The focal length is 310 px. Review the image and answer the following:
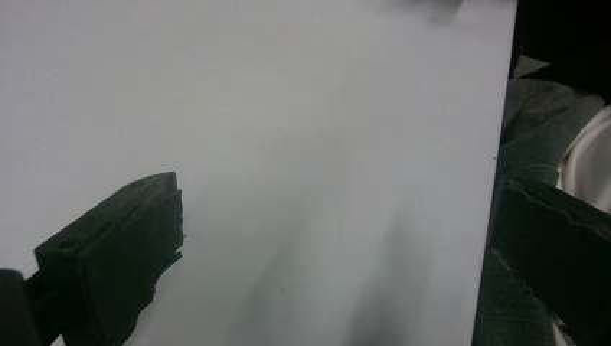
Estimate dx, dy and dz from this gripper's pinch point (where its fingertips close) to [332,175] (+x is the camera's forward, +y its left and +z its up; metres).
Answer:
(0.051, -0.004, 0.007)

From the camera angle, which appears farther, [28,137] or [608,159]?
[608,159]

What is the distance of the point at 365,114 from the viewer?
0.639 ft

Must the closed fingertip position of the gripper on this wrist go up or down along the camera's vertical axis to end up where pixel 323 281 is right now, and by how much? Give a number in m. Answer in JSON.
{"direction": "down", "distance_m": 0.038}

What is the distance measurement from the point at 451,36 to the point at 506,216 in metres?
0.23

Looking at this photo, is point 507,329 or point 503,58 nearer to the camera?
point 507,329

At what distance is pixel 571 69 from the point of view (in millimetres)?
300

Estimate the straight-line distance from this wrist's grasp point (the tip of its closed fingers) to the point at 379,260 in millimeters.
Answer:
47

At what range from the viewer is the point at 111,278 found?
0.205 feet

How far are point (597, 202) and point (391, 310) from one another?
0.483 ft

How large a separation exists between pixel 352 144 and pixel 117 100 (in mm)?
141

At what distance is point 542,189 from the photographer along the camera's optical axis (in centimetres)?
7.8

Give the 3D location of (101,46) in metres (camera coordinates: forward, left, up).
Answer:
(0.214, 0.141, 0.088)

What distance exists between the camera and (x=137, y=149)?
164 mm

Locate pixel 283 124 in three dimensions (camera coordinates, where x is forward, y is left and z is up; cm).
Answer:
(18.4, 1.3, 2.9)

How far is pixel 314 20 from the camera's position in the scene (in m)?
0.26

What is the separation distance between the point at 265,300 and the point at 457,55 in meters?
0.23

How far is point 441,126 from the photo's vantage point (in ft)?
0.64

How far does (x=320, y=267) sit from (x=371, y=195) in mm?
47

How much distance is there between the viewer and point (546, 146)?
19.5 cm

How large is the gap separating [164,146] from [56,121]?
6.4cm

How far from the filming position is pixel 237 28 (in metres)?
0.24

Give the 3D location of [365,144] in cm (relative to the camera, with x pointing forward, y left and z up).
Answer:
(18.0, -3.4, 1.6)

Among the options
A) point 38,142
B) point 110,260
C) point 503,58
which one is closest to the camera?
point 110,260

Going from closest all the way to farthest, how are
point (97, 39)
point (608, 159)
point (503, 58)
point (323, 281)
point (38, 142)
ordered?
point (323, 281)
point (38, 142)
point (608, 159)
point (97, 39)
point (503, 58)

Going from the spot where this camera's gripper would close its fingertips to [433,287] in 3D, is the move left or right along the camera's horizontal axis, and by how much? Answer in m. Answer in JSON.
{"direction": "right", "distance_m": 0.045}

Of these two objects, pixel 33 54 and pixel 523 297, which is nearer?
pixel 523 297
